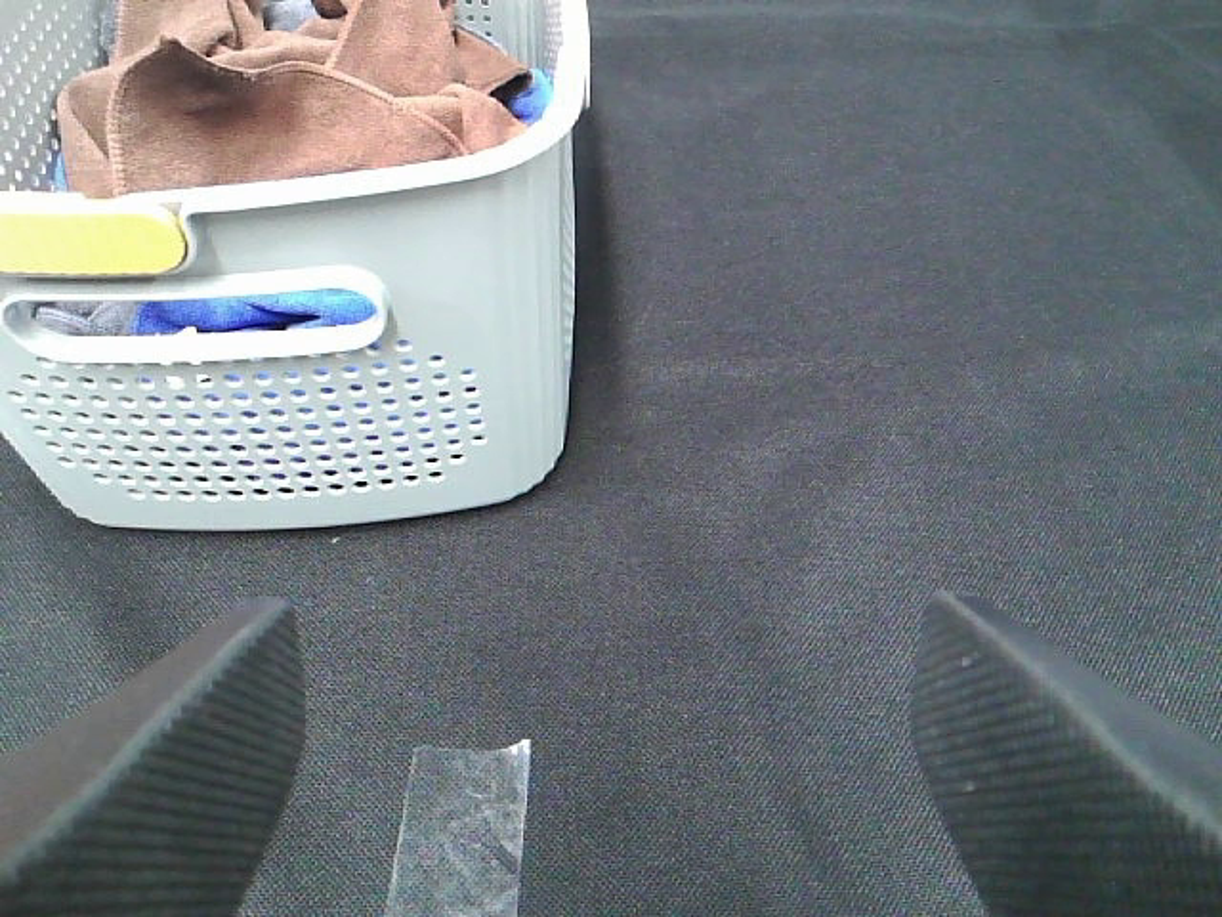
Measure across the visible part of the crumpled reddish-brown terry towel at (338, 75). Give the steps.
Physical size ≈ 24.1 cm
Endpoints: (55, 105), (515, 57)
Size in pixels = √((515 - 55)² + (105 - 57)²) = 462 px
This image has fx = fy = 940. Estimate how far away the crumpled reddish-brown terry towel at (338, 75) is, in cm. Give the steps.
Depth = focal length × physical size / size in pixels = 940 × 24.1 / 462 = 49.0 cm
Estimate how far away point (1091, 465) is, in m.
0.446
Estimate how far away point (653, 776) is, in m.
0.355
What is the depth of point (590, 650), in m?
0.389
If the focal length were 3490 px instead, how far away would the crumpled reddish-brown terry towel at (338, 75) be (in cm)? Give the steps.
Depth = focal length × physical size / size in pixels = 3490 × 24.1 / 462 = 182.1 cm
